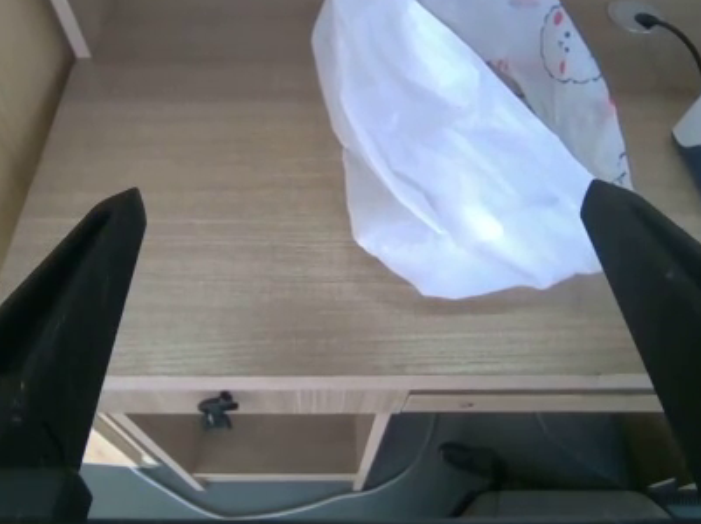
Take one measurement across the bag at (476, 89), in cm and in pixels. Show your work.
Actual size: about 21.8 cm
Edges: (330, 122), (595, 63)
Size in pixels = sqrt((595 - 330)^2 + (122 - 63)^2) = 271 px
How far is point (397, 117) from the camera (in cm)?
39.9
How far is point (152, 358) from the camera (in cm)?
40.2
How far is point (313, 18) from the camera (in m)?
0.60
